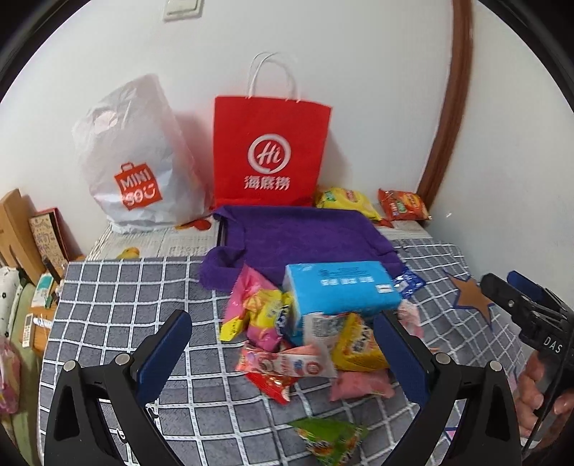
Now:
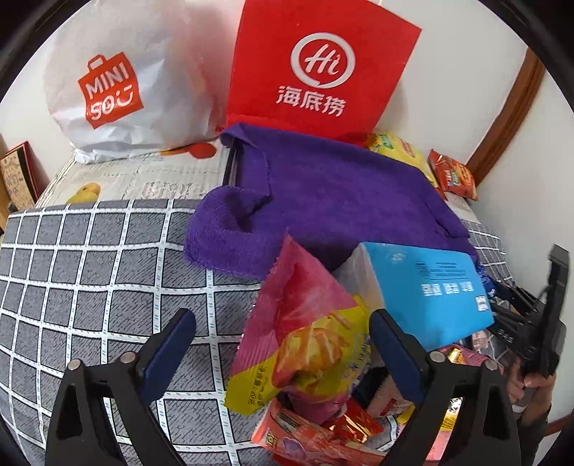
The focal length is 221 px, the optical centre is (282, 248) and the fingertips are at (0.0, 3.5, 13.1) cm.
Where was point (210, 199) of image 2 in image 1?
[210, 254]
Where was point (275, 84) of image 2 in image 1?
[242, 176]
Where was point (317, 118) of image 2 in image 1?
[272, 193]
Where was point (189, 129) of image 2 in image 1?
[192, 210]
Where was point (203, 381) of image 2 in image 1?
[210, 340]
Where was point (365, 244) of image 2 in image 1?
[289, 265]
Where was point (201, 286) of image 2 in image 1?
[209, 298]
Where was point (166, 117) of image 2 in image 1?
[177, 204]
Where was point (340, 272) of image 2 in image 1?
[283, 285]
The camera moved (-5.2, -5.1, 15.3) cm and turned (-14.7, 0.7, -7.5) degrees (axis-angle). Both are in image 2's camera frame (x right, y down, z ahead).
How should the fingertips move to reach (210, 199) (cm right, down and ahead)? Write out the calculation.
Match in image 1: (210, 254)
Lens distortion: too large to triangulate
Estimated depth ≈ 16.5 cm
Right of the camera ≈ -5.7 cm
Down from the camera ≈ -3.9 cm
Offset = (right, down, depth) - fingertips = (-5.7, -3.9, 16.5) - (0.0, 3.5, 13.1) = (-5.7, -7.4, 3.4) cm
If I closed now, would that point be between the fingertips? no
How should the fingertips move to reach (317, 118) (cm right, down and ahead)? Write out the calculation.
Match in image 1: (272, 193)
Lens distortion: too large to triangulate
Estimated depth ≈ 27.5 cm
Right of the camera ≈ 5.0 cm
Down from the camera ≈ -18.7 cm
Offset = (right, down, depth) - fingertips = (5.0, -18.7, 27.5) - (0.0, 3.5, 13.1) = (5.0, -22.2, 14.4) cm
If I closed now, would that point be between the fingertips? no
